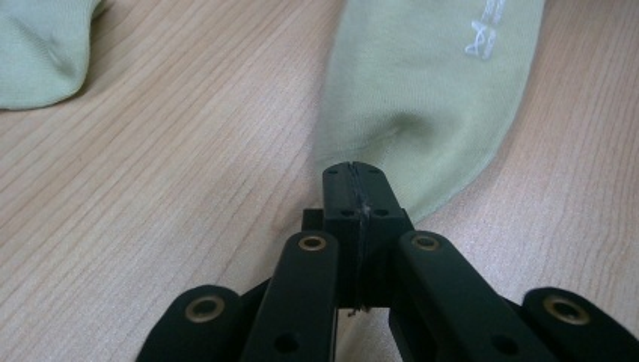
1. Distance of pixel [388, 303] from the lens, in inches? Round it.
Roughly 3 in from the viewpoint.
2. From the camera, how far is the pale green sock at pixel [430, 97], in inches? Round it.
It's about 5 in away.
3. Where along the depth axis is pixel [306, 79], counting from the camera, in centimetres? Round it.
About 14 cm.
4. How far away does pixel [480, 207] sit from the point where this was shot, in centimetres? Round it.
That's 11 cm.
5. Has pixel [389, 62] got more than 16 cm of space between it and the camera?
no
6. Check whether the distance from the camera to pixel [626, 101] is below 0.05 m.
no
